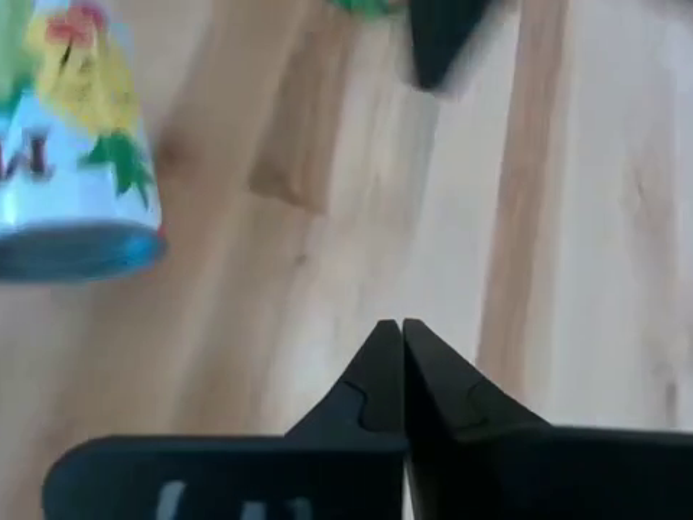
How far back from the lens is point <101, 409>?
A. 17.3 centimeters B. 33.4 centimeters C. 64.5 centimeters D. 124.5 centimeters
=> A.
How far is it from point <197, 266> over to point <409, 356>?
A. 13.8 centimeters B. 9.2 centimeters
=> A.
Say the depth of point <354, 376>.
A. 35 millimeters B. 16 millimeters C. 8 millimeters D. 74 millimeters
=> D.
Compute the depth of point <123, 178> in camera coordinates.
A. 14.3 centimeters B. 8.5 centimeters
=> A.
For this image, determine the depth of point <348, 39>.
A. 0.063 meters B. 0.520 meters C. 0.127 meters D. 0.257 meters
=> D.
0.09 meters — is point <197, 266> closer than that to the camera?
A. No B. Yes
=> A.
